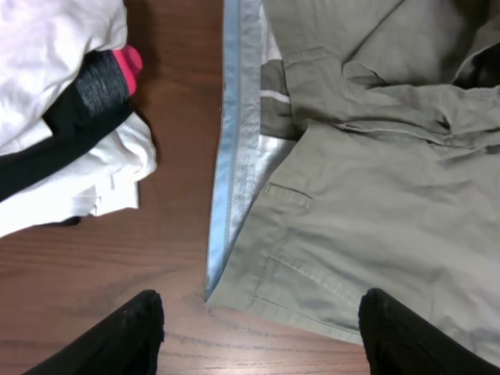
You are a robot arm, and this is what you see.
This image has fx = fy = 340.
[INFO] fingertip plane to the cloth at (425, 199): 26 cm
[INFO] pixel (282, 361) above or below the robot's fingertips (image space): below
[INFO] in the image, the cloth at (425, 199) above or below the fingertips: above
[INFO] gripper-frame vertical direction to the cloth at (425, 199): down
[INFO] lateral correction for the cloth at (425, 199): right
